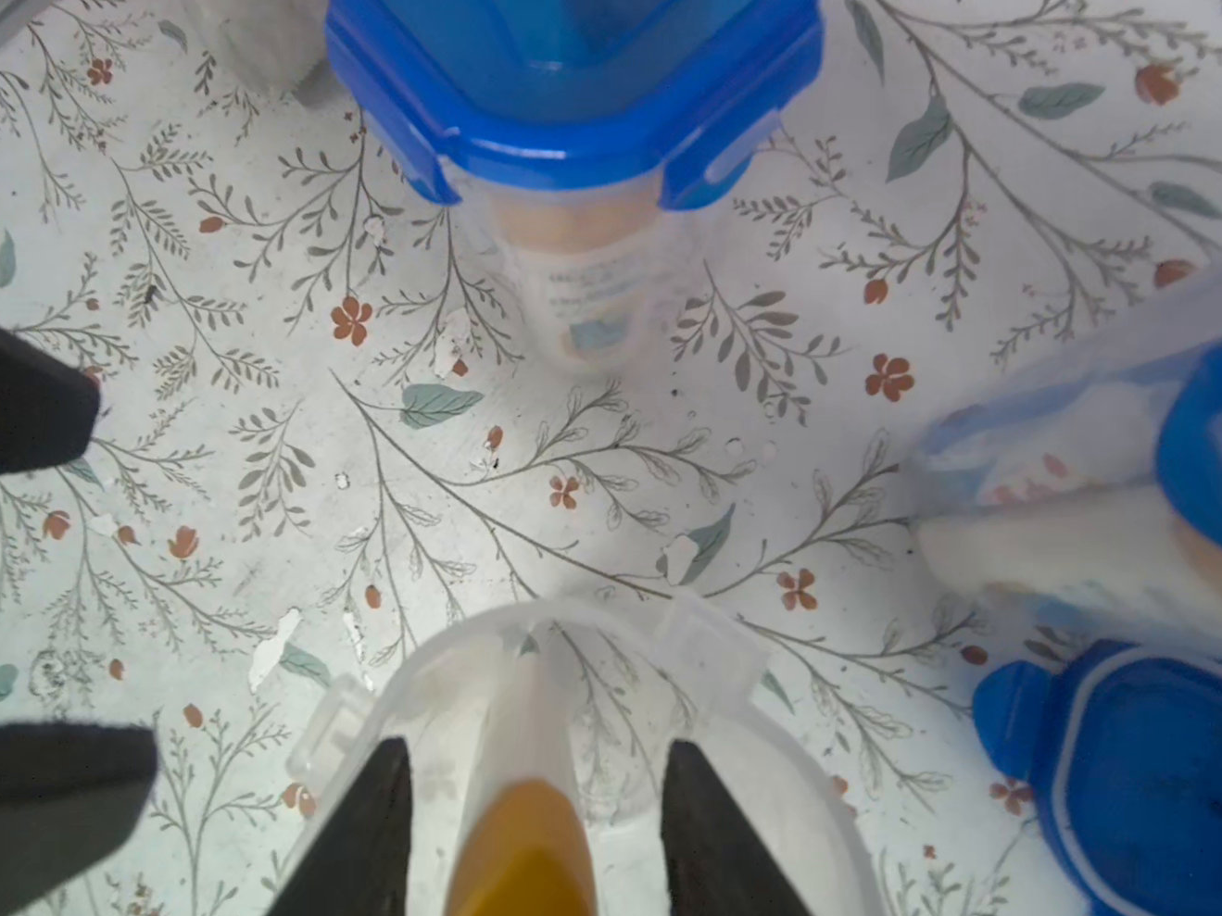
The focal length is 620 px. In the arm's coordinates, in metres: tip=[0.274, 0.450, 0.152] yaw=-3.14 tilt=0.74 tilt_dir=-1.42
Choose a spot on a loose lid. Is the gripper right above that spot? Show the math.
Loose lid: pixel (1195, 807)
Spot straight below the gripper: (589, 683)
Gap right in the image: about 0.187 m
Gap up in the image: about -0.029 m
Image right, in the arm's axes = (cos(yaw), sin(yaw)) = (cos(-3.14), sin(-3.14)) = (-1.000, -0.002)
Image up, in the arm's axes = (-sin(yaw), cos(yaw)) = (0.002, -1.000)
Move = gap right * image right + gap up * image up = 0.187 * (-1.000, -0.002) + (-0.029) * (0.002, -1.000) = (-0.187, 0.029) m
Goal = tip + move = (0.274, 0.450) + (-0.187, 0.029) = (0.087, 0.479) m
Distance to move = sqrt((-0.187)^2 + 0.029^2) = 0.189 m
Lined up (within 0.02 m)? 0.189 >= 0.02, so no
